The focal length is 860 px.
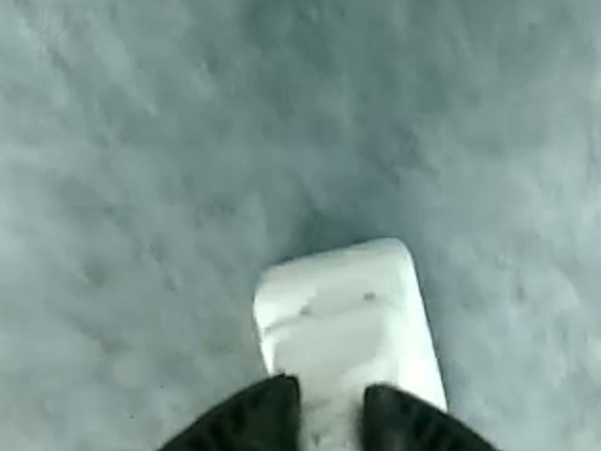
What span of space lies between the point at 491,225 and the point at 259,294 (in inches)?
1.61

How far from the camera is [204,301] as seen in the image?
15.0cm

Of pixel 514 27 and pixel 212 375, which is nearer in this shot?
pixel 514 27

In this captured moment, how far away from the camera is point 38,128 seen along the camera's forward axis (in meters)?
0.143

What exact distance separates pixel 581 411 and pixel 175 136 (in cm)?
8.6

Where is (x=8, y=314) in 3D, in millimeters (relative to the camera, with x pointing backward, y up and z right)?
(-154, -15, -50)

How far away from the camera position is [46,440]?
0.162 meters

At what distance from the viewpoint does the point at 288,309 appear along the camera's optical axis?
144 millimetres

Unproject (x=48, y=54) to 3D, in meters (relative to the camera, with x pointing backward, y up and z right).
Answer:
(-0.140, 0.027, -0.039)

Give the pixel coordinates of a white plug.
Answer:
(341, 318)

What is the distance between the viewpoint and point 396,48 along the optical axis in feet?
0.439

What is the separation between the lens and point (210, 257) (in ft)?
0.483

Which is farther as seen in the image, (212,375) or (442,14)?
(212,375)

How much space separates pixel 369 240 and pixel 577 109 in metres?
0.041

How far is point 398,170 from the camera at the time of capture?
0.459ft

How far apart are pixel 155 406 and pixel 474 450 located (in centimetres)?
7.0

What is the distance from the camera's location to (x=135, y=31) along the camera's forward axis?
0.137m
